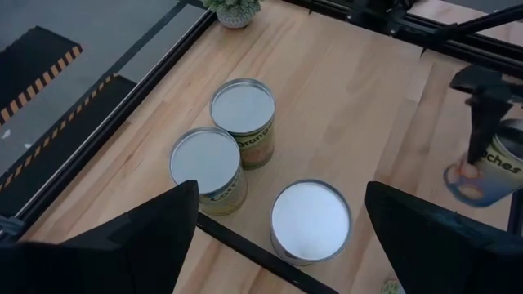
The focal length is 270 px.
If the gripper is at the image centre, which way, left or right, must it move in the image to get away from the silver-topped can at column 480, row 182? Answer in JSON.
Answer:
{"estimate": "left"}
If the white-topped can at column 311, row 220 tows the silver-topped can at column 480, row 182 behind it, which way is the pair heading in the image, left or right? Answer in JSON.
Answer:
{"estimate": "left"}
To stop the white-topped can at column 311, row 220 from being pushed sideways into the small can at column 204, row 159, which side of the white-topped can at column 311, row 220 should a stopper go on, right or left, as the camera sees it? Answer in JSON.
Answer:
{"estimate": "left"}
